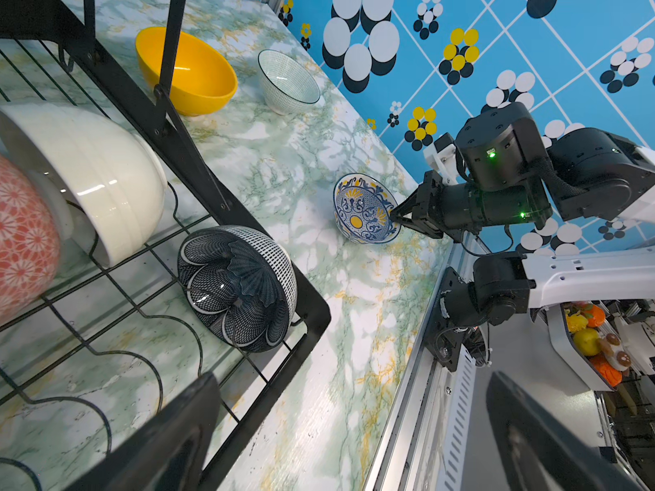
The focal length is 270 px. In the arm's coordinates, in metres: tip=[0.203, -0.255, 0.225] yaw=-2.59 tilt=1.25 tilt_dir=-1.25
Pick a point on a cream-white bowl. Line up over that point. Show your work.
Cream-white bowl: at (98, 162)
Where the gripper would land: (201, 442)
Offset right in the image ≈ -0.128 m
Offset up in the image ≈ 0.120 m
Image right, in the arm's axes = (cos(yaw), sin(yaw)) = (cos(-2.59), sin(-2.59)) = (-0.852, -0.524)
Image up, in the arm's axes = (-sin(yaw), cos(yaw)) = (0.524, -0.852)
Move = offset right · image right + offset up · image up = -0.128 · (-0.852, -0.524) + 0.120 · (0.524, -0.852) = (0.172, -0.035) m
Goal = tip + move = (0.203, -0.255) + (0.172, -0.035) = (0.375, -0.290) m
Distance to move = √(0.172² + (-0.035)²) = 0.176 m
Lined up already (within 0.02 m)? 0.176 ≥ 0.02, so no
